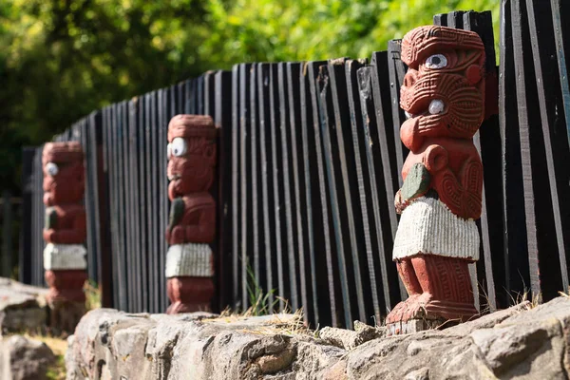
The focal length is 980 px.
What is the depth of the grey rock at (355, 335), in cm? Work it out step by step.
Endpoints: (321, 340), (383, 327)
True size ≈ 28.0 cm
Apparent size = √((383 - 321)² + (340 - 327)²) = 63 px
Distance from the camera = focal length × true size / apparent size = 980 × 28.0 / 63 = 435.6 cm
